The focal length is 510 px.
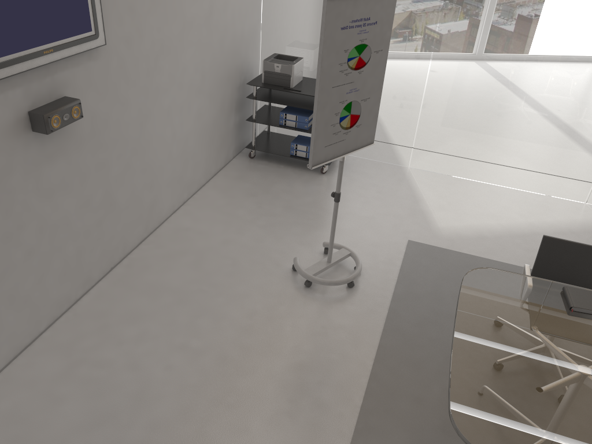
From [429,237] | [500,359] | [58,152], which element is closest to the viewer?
[500,359]

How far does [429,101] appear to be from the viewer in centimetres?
543

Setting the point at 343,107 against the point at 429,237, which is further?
the point at 429,237

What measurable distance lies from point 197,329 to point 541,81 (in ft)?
13.1

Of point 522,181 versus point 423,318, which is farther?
point 522,181

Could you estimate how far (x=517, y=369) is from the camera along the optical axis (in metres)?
2.41

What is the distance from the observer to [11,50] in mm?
2577

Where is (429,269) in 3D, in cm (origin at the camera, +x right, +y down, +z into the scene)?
(111, 39, 424)

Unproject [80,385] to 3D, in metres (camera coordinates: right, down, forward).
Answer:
(-1.28, 0.97, 3.04)

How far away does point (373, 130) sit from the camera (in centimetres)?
369

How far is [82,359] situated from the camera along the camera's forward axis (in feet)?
10.5

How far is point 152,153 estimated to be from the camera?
4.14 m

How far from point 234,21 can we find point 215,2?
462 mm

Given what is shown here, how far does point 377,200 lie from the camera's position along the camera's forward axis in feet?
17.0

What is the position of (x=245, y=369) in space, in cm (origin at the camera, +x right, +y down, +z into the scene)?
(-31, 93, 323)

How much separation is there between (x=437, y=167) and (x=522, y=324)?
332cm

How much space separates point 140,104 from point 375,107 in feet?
5.70

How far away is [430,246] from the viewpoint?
453cm

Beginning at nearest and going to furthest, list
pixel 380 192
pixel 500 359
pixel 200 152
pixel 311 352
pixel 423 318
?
pixel 500 359 → pixel 311 352 → pixel 423 318 → pixel 200 152 → pixel 380 192

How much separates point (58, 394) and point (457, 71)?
4519 mm

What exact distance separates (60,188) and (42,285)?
63cm

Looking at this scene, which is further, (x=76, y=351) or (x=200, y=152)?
(x=200, y=152)

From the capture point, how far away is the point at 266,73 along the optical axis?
5.32 metres
